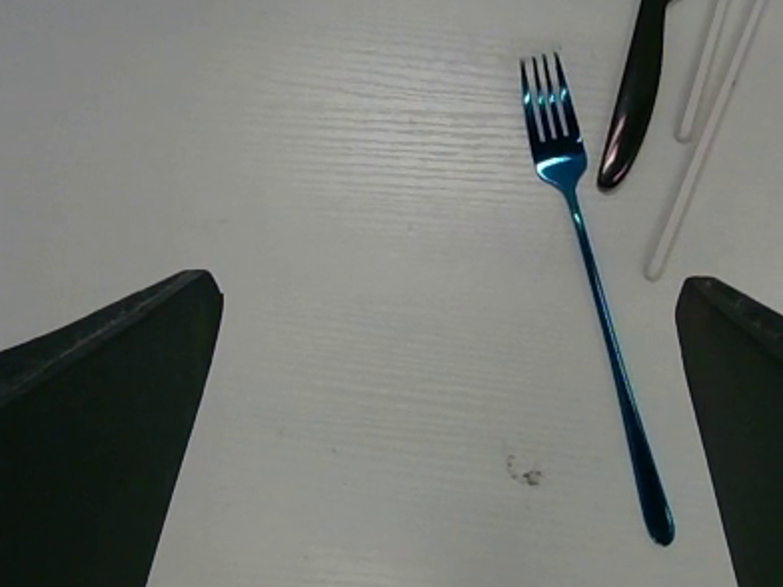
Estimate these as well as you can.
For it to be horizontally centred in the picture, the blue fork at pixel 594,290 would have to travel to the left.
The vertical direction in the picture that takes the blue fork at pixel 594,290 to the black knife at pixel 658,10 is up.
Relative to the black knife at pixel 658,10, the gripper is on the left.
